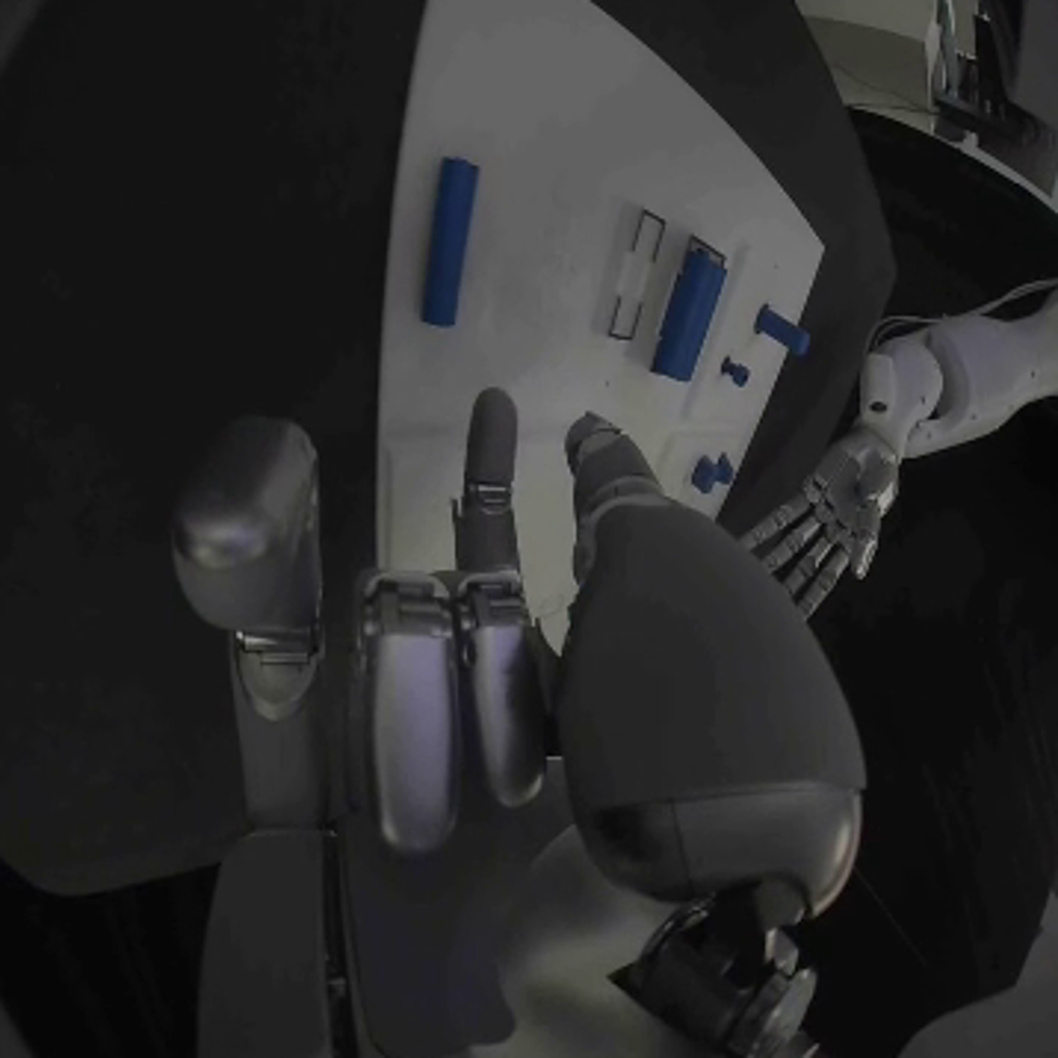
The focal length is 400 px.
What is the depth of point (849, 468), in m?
0.363
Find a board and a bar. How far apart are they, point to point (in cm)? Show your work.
Board: at (551, 122), depth ≈ 13.4 cm
Bar: at (453, 234), depth ≈ 12.6 cm
Offset in the image plane ≈ 6.4 cm
Depth offset = 13.4 − 12.6 = 0.8 cm
Total distance = √(offset in the image plane² + depth offset²) = √(6.4² + 0.8²) = 6.4 cm
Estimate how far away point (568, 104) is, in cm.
13.3
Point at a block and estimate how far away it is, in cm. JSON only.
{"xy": [690, 308], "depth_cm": 20.0}
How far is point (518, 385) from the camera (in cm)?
19.6
